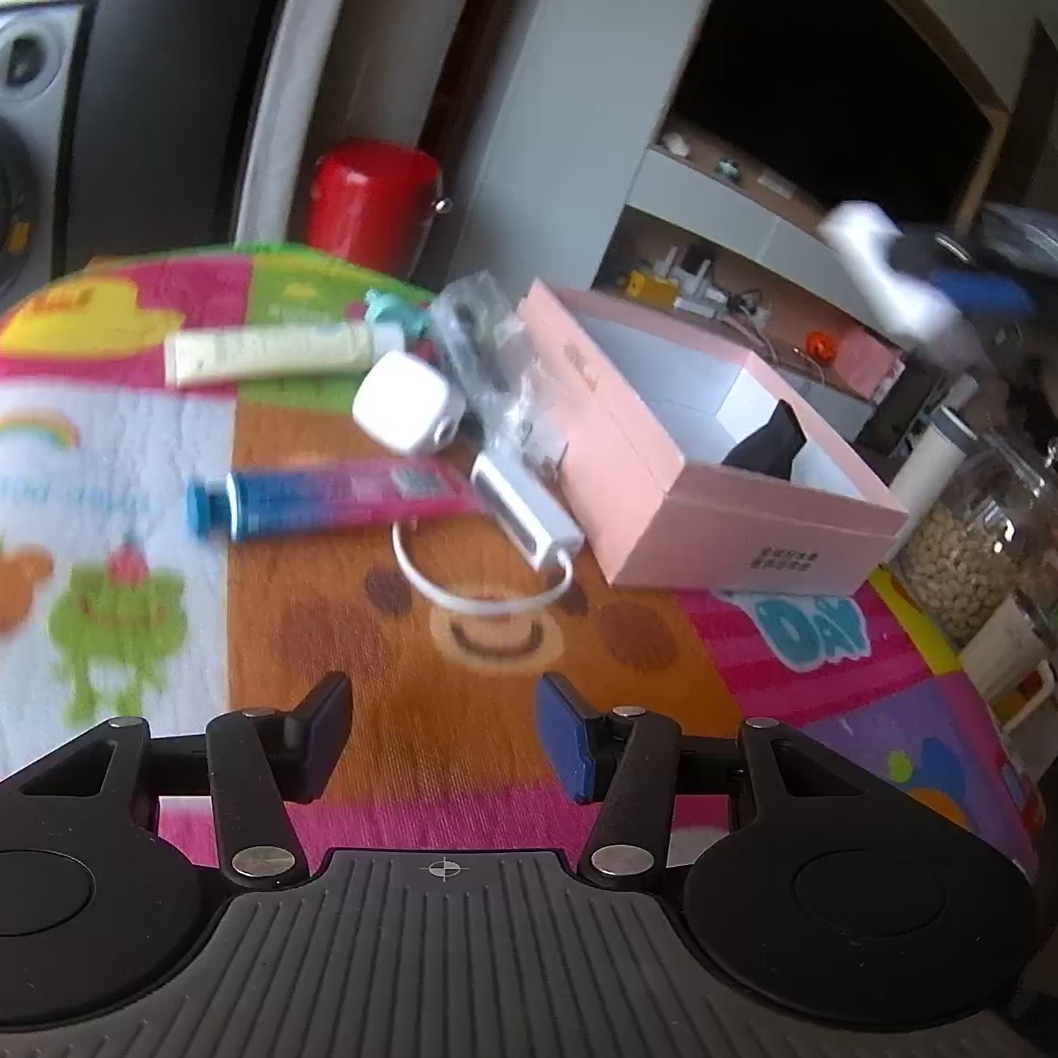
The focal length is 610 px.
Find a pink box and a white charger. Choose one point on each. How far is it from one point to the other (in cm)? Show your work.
Pink box: pixel (736, 538), depth: about 25.5 cm
White charger: pixel (410, 409), depth: about 27.1 cm
Offset in the image plane: about 15.9 cm
Depth offset = 27.1 - 25.5 = 1.6 cm
Distance = sqrt(offset in the image plane^2 + depth offset^2) = sqrt(15.9^2 + 1.6^2) = 16.0 cm
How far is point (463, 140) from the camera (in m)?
1.463
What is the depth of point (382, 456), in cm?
28.3
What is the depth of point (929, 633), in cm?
32.3
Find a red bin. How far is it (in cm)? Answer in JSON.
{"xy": [374, 196], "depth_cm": 101.1}
